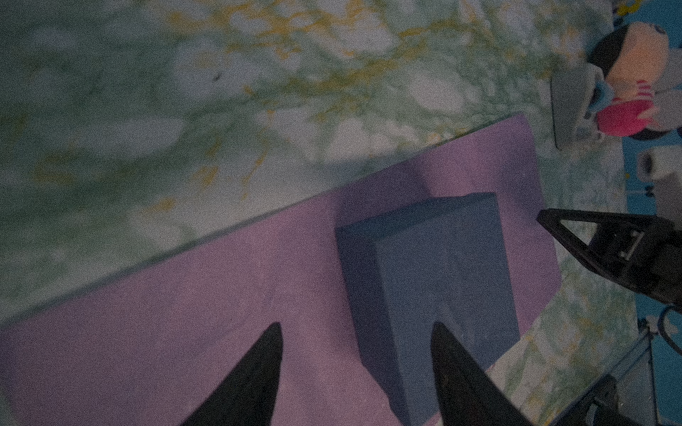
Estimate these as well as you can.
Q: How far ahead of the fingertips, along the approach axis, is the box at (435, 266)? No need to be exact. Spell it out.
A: seventy-four millimetres
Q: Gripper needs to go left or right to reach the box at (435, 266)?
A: right
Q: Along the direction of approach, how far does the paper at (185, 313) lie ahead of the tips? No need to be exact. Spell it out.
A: fifty-six millimetres
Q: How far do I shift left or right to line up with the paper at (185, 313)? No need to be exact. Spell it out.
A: left by one hundred nineteen millimetres
